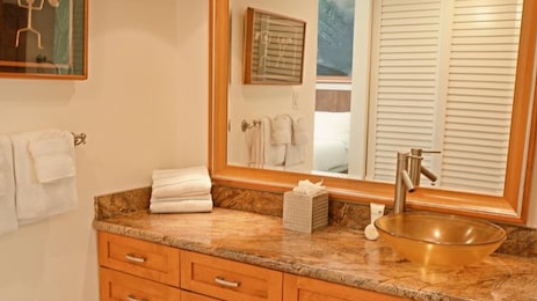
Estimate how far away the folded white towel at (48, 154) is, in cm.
203.7
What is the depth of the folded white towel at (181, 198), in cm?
253.9
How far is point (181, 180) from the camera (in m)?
2.553
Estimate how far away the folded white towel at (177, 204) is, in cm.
253.7
